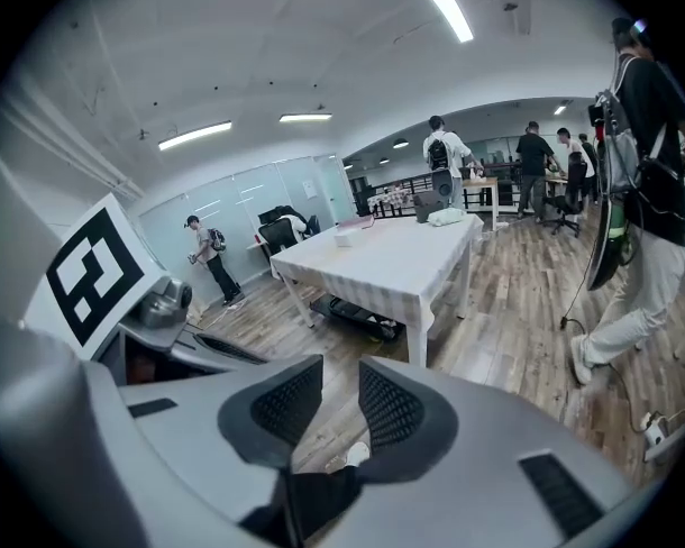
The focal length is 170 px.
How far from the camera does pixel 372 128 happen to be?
372.0 centimetres

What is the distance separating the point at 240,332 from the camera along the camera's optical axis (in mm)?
1812

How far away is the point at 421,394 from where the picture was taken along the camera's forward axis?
6.2 cm

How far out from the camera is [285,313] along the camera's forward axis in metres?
1.92

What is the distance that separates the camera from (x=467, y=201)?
3.27 m

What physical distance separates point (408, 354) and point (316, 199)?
4458 mm

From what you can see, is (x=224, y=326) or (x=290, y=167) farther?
(x=290, y=167)

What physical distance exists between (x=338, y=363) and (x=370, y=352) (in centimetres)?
23.8

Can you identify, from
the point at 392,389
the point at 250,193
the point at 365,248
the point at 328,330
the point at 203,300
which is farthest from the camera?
the point at 250,193

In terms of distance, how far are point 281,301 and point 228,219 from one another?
2.41m

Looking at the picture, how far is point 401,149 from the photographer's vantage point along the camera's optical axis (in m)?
4.30

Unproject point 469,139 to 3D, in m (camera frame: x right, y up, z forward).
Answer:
(3.486, 3.687, 3.244)

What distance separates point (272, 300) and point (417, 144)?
213.12 inches

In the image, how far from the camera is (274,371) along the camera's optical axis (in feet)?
0.23

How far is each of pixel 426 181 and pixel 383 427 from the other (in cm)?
498.0

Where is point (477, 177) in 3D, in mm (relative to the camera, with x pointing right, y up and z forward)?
(2173, 1549, 2077)

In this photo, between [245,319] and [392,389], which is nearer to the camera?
[392,389]

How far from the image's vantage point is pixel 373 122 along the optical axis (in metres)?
3.60

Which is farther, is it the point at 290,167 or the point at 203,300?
the point at 290,167

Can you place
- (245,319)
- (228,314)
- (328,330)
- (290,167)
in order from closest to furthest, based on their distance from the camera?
1. (328,330)
2. (245,319)
3. (228,314)
4. (290,167)

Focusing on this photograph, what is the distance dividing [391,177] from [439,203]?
16.854ft

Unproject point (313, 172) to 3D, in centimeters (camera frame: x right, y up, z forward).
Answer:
(-79.8, 283.7, 428.1)

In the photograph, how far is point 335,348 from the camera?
1.25m
